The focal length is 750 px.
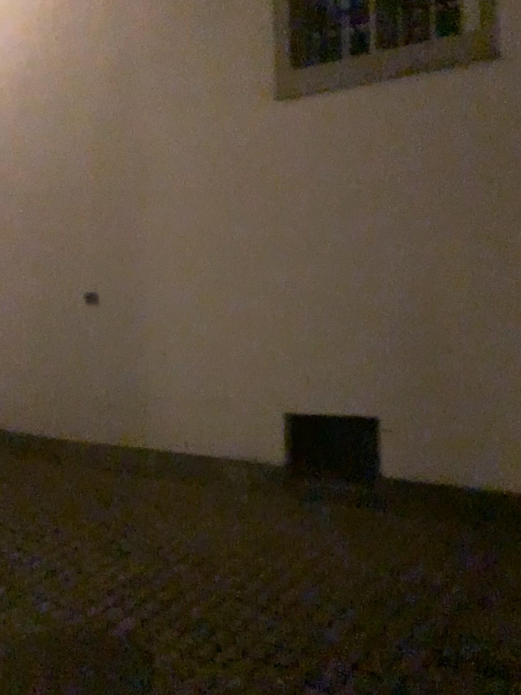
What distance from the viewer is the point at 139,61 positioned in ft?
16.0

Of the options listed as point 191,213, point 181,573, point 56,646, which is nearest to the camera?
point 56,646

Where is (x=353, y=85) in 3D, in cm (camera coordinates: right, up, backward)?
(53, 147, -417)

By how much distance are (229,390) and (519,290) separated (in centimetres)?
187

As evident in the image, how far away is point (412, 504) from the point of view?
416cm

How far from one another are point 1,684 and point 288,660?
42.0 inches

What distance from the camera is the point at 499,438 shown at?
3829mm

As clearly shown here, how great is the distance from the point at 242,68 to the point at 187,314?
1565 mm

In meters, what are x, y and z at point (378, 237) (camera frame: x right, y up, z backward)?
(0.65, 0.61, -4.11)

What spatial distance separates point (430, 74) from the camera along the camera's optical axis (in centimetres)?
391

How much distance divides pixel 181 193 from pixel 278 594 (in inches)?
103

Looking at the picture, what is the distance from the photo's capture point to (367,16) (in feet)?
14.0

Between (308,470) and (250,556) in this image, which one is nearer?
(250,556)

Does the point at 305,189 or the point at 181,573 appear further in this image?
the point at 305,189

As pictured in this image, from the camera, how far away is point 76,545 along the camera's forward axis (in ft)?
13.3

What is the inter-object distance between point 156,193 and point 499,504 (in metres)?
2.85

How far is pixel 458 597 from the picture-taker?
10.7 ft

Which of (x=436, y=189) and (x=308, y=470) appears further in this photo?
(x=308, y=470)

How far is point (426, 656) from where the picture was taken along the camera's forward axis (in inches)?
112

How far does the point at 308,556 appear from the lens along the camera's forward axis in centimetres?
379

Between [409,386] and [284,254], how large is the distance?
108cm

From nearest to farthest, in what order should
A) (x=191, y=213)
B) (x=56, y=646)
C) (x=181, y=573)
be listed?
(x=56, y=646) < (x=181, y=573) < (x=191, y=213)

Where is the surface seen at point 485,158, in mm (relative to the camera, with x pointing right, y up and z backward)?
(1139, 958, -3762)
